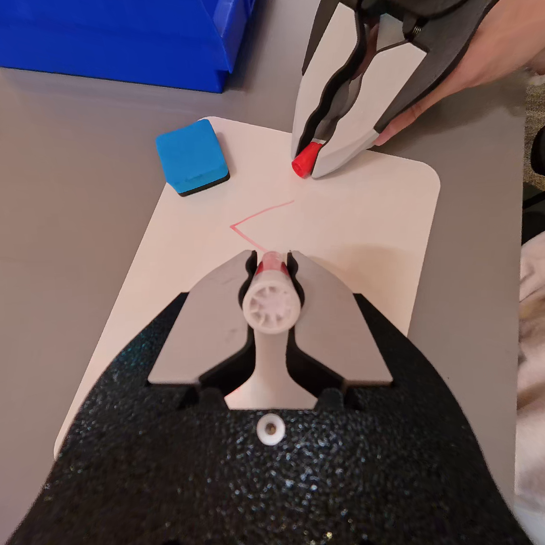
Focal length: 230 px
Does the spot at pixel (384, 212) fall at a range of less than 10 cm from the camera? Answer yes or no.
no

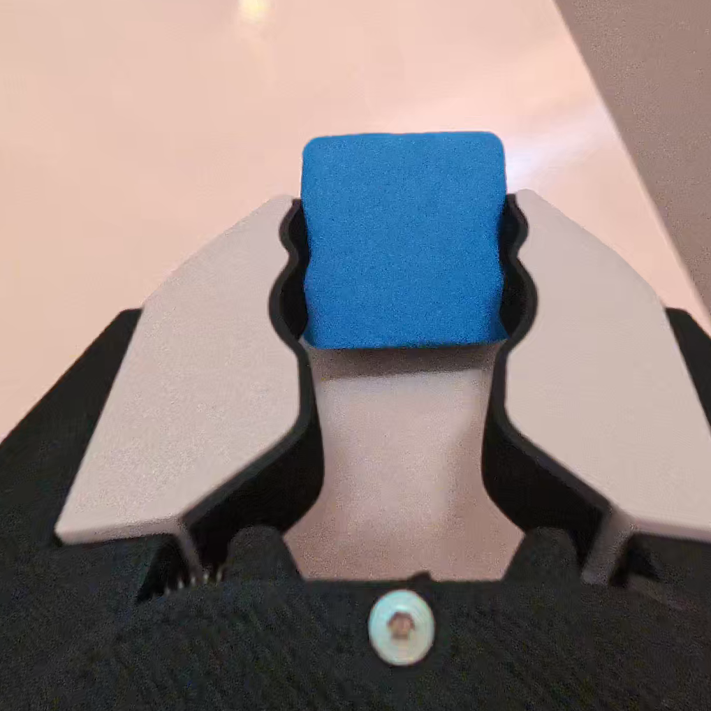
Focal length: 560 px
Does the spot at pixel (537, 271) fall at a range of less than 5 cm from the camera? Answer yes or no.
no

